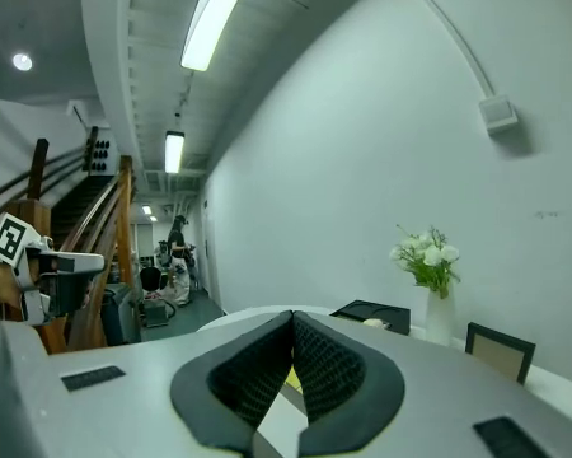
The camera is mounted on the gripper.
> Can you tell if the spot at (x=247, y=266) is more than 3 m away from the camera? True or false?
false
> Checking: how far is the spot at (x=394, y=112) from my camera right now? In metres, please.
~0.54 m
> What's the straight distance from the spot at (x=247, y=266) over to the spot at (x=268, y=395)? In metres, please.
~1.72 m
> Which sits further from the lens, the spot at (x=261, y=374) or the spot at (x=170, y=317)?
the spot at (x=170, y=317)
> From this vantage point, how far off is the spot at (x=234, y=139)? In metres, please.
~1.92 m
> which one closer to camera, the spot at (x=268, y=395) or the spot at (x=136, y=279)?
the spot at (x=268, y=395)
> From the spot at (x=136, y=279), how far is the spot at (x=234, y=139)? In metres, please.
~2.51 m
